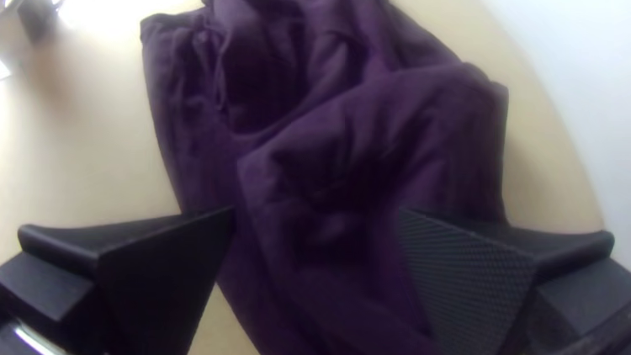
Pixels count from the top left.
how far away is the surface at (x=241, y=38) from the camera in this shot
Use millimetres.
Estimated at 146 millimetres.
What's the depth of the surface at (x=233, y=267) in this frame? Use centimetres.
The camera is 14.3 centimetres from the surface at (x=233, y=267).
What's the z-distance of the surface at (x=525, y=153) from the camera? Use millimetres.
About 248 millimetres.
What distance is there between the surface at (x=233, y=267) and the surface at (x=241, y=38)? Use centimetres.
approx 12.6 centimetres
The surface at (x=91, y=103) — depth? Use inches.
I'd say 6.4 inches.
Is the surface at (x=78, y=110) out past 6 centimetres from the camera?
Yes
